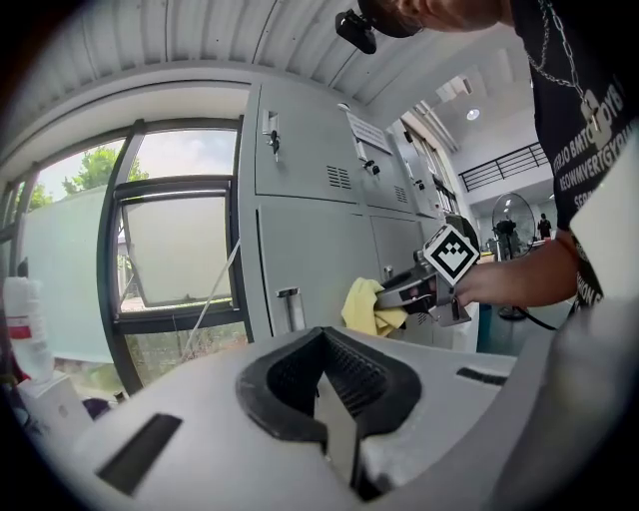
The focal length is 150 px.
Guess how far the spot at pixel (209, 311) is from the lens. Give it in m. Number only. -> 0.701
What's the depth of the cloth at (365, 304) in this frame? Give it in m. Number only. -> 0.250
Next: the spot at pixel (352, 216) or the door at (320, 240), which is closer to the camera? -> door at (320, 240)
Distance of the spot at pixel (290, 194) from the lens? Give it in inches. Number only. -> 11.7
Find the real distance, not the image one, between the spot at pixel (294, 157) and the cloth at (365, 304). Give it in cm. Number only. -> 35.2
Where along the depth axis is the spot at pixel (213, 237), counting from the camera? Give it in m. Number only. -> 0.873
